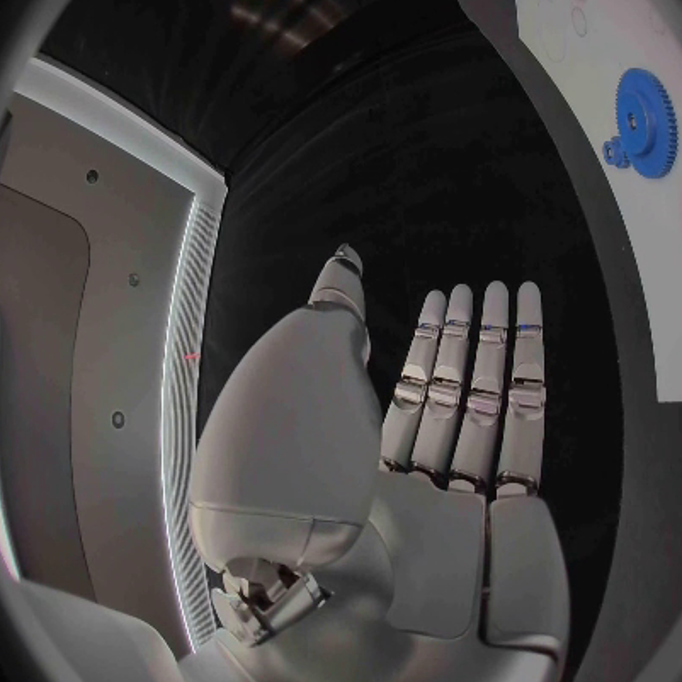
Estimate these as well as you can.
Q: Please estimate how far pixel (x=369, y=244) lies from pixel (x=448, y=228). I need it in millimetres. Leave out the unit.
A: 214
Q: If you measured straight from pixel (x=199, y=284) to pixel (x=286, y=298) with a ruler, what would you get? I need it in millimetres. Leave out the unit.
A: 821
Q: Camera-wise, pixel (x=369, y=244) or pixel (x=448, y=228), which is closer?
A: pixel (x=448, y=228)
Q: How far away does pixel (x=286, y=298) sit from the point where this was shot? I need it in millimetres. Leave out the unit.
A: 792
